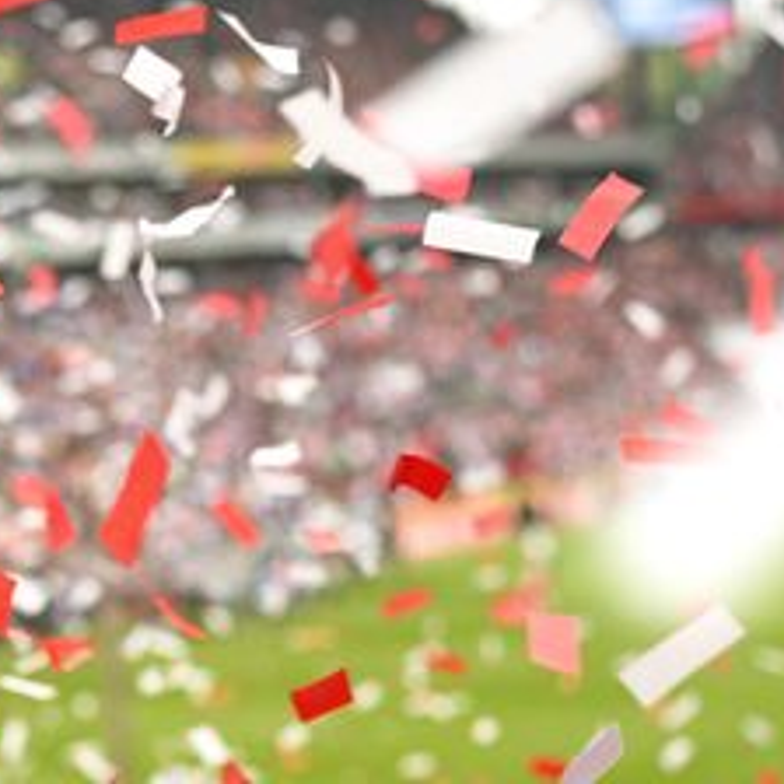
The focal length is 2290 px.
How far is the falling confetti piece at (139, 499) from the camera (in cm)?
516.8
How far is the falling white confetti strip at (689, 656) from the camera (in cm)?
392.4
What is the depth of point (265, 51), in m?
4.68
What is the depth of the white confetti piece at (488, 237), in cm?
407.8
